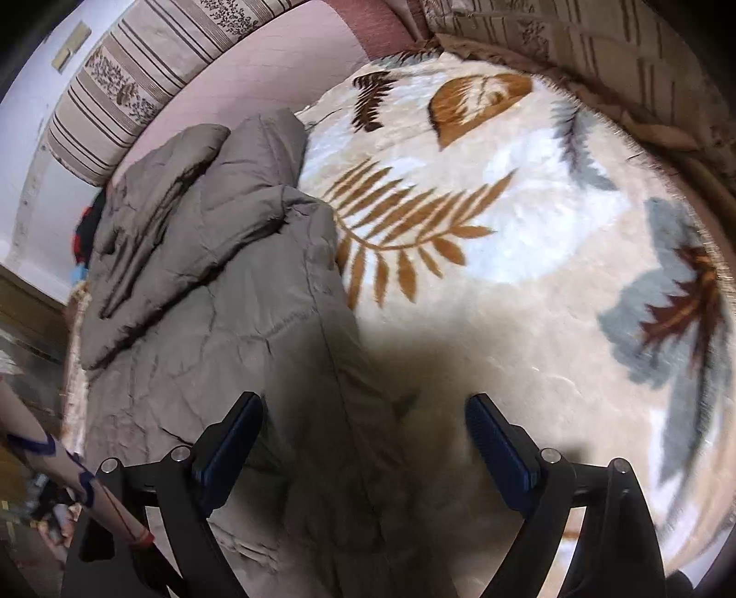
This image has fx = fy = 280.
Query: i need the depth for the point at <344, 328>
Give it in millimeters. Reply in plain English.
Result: The camera sees the point at <344, 328> at a depth of 118 mm.
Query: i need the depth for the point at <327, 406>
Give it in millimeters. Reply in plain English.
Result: The camera sees the point at <327, 406> at a depth of 100 mm.
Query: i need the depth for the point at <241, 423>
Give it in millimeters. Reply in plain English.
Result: The camera sees the point at <241, 423> at a depth of 90 mm.
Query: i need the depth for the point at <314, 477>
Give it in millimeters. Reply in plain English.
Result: The camera sees the point at <314, 477> at a depth of 95 mm.
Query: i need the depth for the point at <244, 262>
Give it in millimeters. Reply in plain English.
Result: The camera sees the point at <244, 262> at a depth of 180 mm.
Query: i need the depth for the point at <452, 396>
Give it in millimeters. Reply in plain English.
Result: The camera sees the point at <452, 396> at a depth of 119 mm.
